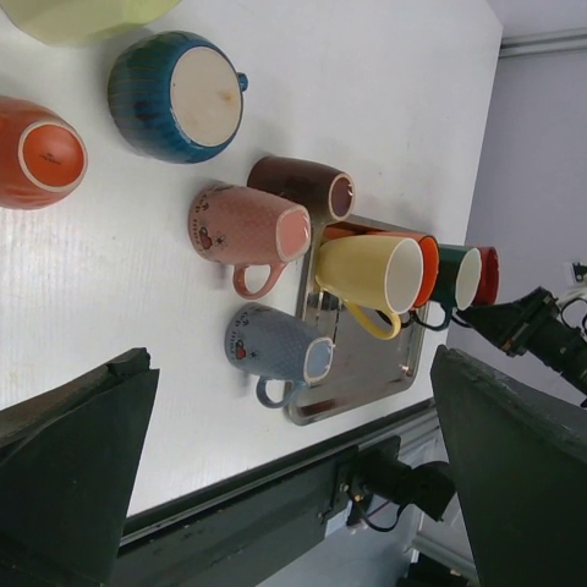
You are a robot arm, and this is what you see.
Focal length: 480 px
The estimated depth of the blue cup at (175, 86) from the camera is 11.7 in.
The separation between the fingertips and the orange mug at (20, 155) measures 7.6 in.
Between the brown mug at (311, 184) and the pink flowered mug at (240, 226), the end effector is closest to the pink flowered mug.
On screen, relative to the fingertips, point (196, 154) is higher.
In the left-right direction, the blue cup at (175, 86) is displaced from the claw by 3.0 in left.
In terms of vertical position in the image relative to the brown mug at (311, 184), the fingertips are further down.
